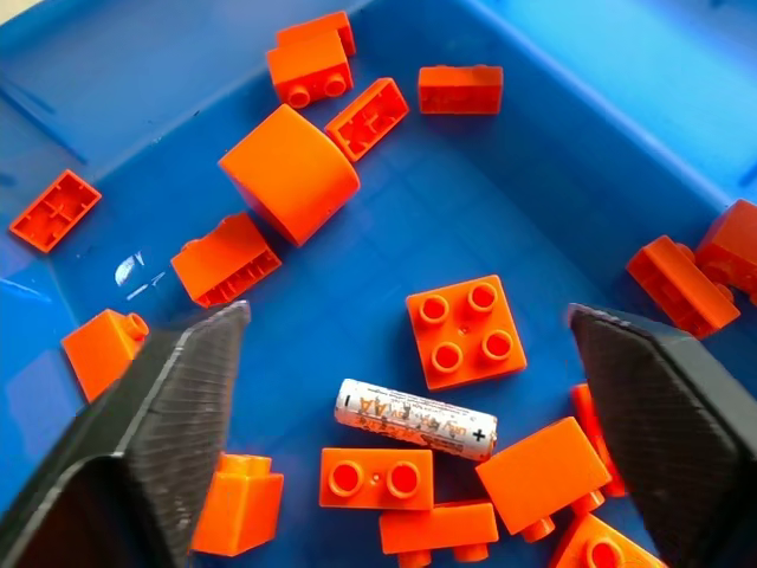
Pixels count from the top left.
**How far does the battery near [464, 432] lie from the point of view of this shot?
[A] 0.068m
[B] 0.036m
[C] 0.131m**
[C]

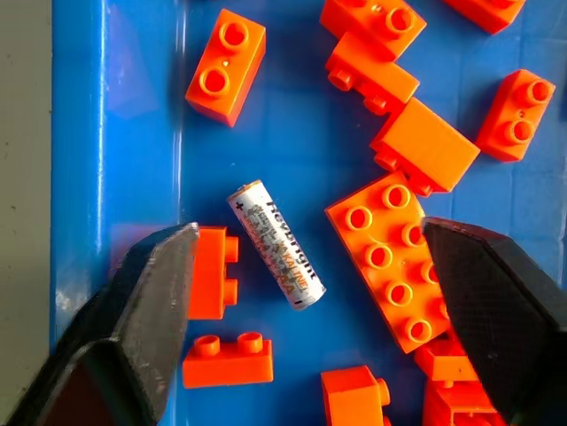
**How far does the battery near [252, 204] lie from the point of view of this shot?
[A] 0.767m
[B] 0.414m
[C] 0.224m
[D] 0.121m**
[D]

